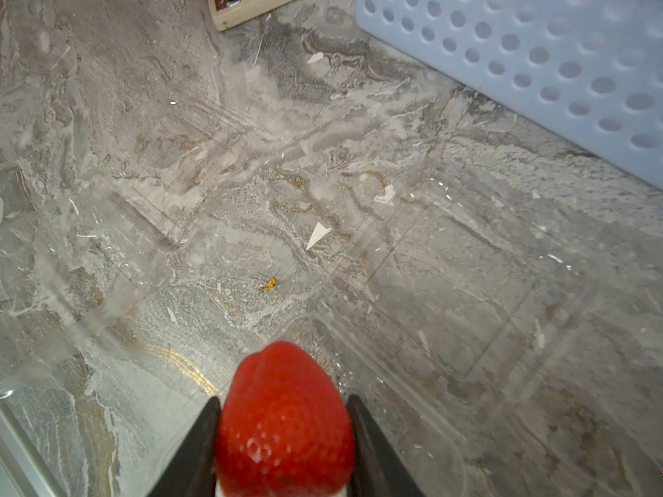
Between the spot at pixel <50, 82> and the spot at pixel <378, 126>, the one more in the foreground is the spot at pixel <378, 126>.
Of the spot at pixel <415, 492> and the spot at pixel <326, 160>, the shallower in depth is the spot at pixel <415, 492>.
Measured point to point, the spot at pixel <415, 492> and the spot at pixel <570, 187> are 18.6 centimetres apart.
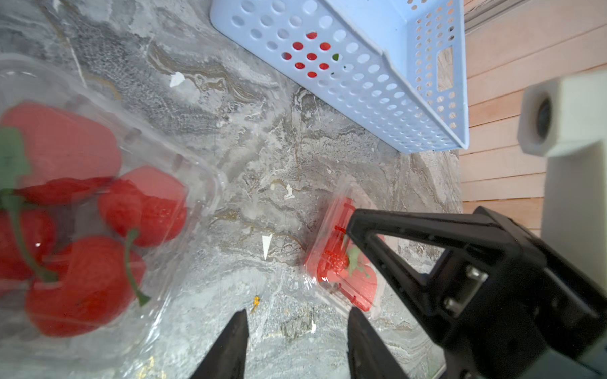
Between the spot at pixel <213, 39> and the spot at pixel <443, 301>, the one more in the foreground is the spot at pixel <443, 301>.
Of the spot at pixel <180, 6> and the spot at pixel <39, 9>, the shallower in depth is the spot at pixel <39, 9>.
Measured point to point, the spot at pixel <290, 44> and the spot at pixel <180, 6> are 8.1 centimetres apart.
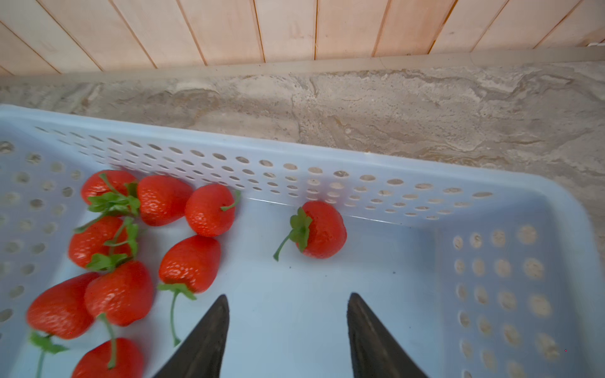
Between the spot at pixel <496, 301> and the spot at pixel <221, 291>, the one more in the foreground is the spot at pixel <496, 301>.
Of the spot at pixel <339, 85> and the spot at pixel <221, 196>, the shallower in depth is the spot at pixel <221, 196>.
Measured point to point, the spot at pixel <221, 196> and the spot at pixel <331, 176> are 8.7 centimetres apart.
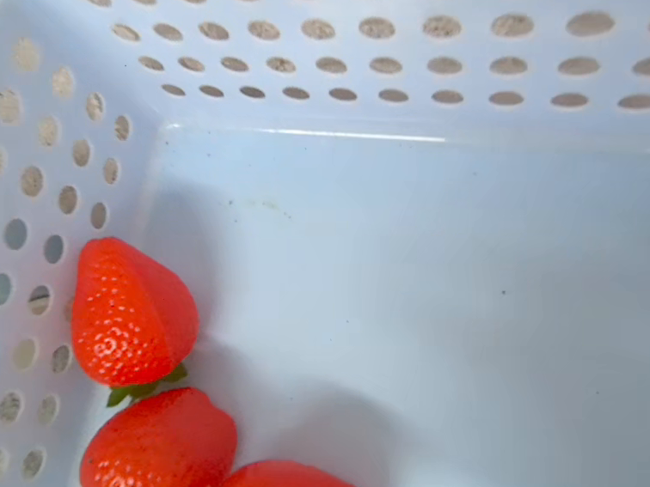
Of the spot at pixel <286, 380> and the spot at pixel <103, 474>, the shallower in depth is the spot at pixel <103, 474>.
Measured point to point, the spot at pixel <113, 210> and the spot at pixel <286, 380> are 7.8 centimetres apart.
